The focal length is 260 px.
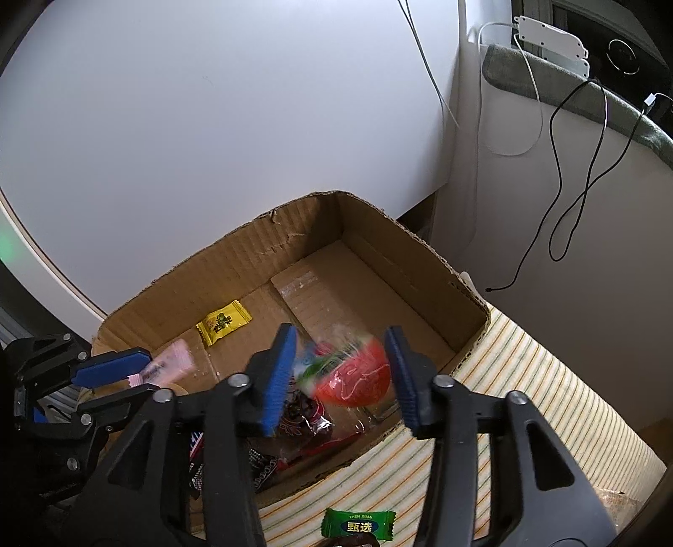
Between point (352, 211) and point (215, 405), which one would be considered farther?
point (352, 211)

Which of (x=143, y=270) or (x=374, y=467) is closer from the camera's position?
(x=374, y=467)

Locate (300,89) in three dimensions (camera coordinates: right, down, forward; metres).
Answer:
(-0.037, -0.173, 0.210)

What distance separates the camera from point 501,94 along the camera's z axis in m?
0.293

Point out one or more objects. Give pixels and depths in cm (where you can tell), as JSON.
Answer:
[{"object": "mat", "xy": [554, 382]}, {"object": "yellow packet", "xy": [223, 322], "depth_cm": 19.7}, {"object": "green candy", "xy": [358, 524]}, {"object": "box", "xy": [253, 248], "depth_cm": 20.6}, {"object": "dark red bag", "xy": [303, 421], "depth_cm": 12.1}, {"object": "pink sachet", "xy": [168, 364], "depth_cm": 17.8}]

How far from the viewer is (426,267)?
16.3 centimetres

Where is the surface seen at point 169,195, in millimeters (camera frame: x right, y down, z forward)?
(-149, -62, 189)

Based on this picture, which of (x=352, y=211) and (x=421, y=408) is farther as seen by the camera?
(x=352, y=211)

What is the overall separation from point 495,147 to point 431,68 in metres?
0.186

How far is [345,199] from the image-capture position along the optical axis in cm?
20.8

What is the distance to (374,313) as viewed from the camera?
0.648 feet

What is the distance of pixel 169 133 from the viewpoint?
157 mm

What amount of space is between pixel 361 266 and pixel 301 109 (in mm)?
169

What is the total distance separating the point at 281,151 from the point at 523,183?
0.412 meters

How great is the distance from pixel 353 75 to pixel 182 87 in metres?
0.183

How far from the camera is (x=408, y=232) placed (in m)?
0.164

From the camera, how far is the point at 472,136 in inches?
15.56

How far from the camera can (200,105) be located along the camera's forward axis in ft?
0.529
